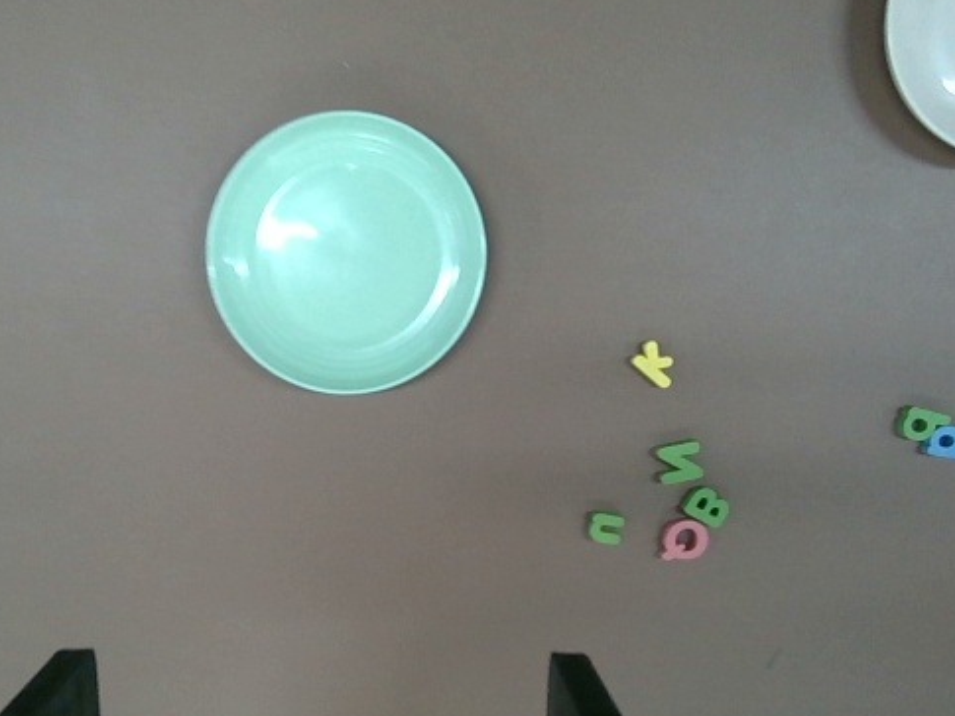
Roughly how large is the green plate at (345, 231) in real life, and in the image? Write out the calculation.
True span: about 19.9 cm
Edges: (346, 111), (346, 392)
Span in the image = 392 - 111 = 281 px
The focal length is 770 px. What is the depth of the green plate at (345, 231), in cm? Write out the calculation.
Depth = focal length * true span / span in the image = 770 * 19.9 / 281 = 54.5 cm
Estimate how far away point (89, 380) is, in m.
0.596
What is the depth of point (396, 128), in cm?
53.0
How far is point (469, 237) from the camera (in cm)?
54.4
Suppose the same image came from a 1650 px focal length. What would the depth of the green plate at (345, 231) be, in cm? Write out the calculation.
Depth = focal length * true span / span in the image = 1650 * 19.9 / 281 = 116.9 cm
